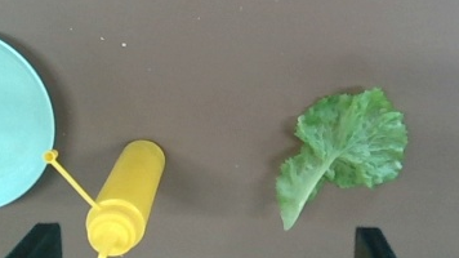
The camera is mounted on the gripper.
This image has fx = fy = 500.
Prompt: If the yellow squeeze bottle at (x=120, y=209) and the lettuce leaf swapped places, would the yellow squeeze bottle at (x=120, y=209) end up farther right in the picture?
Response: yes

Prompt: If the lettuce leaf is handed over to where the yellow squeeze bottle at (x=120, y=209) sits, which way does it travel in the image, right or left?
Response: left

